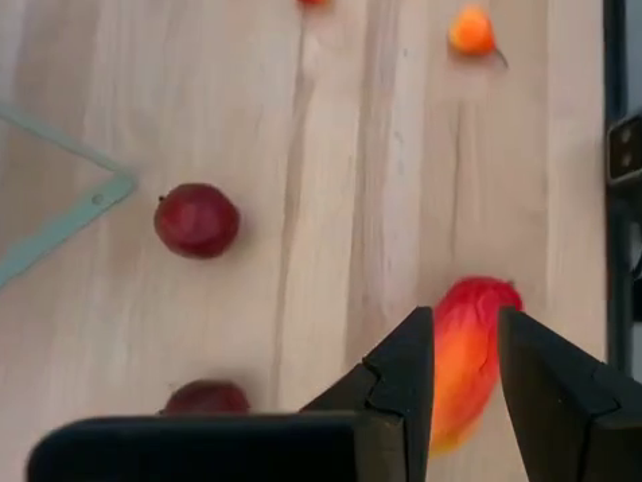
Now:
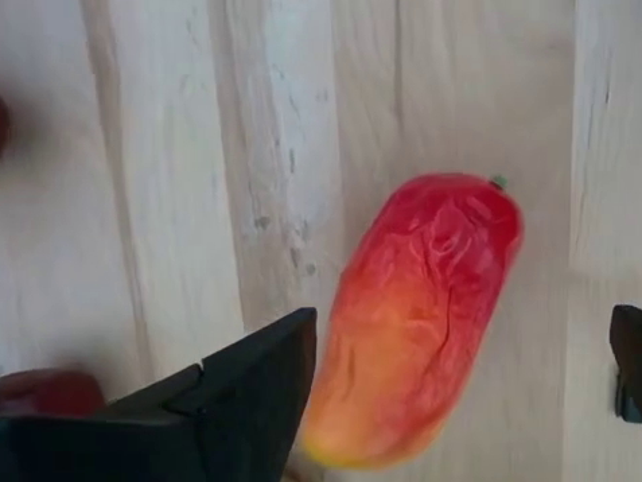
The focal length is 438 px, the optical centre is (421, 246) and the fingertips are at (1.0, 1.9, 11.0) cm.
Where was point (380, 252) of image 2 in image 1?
[452, 312]
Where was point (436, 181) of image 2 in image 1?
[479, 278]
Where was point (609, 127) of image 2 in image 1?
[567, 262]
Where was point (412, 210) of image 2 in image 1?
[469, 292]
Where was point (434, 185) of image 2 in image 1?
[478, 280]
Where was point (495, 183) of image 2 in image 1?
[510, 284]
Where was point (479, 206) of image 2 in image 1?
[503, 294]
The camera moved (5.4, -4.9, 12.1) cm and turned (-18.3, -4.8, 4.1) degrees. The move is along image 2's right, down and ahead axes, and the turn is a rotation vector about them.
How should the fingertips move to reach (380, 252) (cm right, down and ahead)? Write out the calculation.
Match in image 1: (452, 312)
Lens distortion: small
Without the rotation = (452, 312) rotated by (18.3, 4.8, -4.1) degrees = (489, 167)
Disparity in x = 489 − 380 = 109 px
Pixels from centre = 489 − 421 = 68 px
Depth = (focal length × move right − pixels from centre × move ahead) ÷ disparity = (438 × 5.4 − 68 × 12.1) ÷ 109 = (2365.2 − 822.8) ÷ 109 = 1542.4 ÷ 109 = 14.2 cm
Right of the camera = (x − centre x) × depth ÷ focal length = (380 − 421) × 14.2 ÷ 438 = -1.3 cm
Down from the camera = (y − centre y) × depth ÷ focal length = (252 − 246) × 14.2 ÷ 438 = 0.2 cm
Offset = (right, down, depth) − fingertips = (-1.3, 0.2, 14.2) − (1.0, 1.9, 11.0) = (-2.3, -1.7, 3.2) cm
Between the fingers? no
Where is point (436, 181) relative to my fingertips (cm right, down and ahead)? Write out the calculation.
Match in image 1: (479, 278)
Lens distortion: small
Without the rotation = (479, 278) rotated by (18.3, 4.8, -4.1) degrees = (517, 129)
Disparity in x = 517 − 436 = 81 px
Pixels from centre = 517 − 421 = 96 px
Depth = (focal length × move right − pixels from centre × move ahead) ÷ disparity = (438 × 5.4 − 96 × 12.1) ÷ 81 = (2365.2 − 1161.6) ÷ 81 = 1203.6 ÷ 81 = 14.9 cm
Right of the camera = (x − centre x) × depth ÷ focal length = (436 − 421) × 14.9 ÷ 438 = 0.5 cm
Down from the camera = (y − centre y) × depth ÷ focal length = (181 − 246) × 14.9 ÷ 438 = -2.2 cm
Offset = (right, down, depth) − fingertips = (0.5, -2.2, 14.9) − (1.0, 1.9, 11.0) = (-0.5, -4.1, 3.9) cm
Between the fingers? no
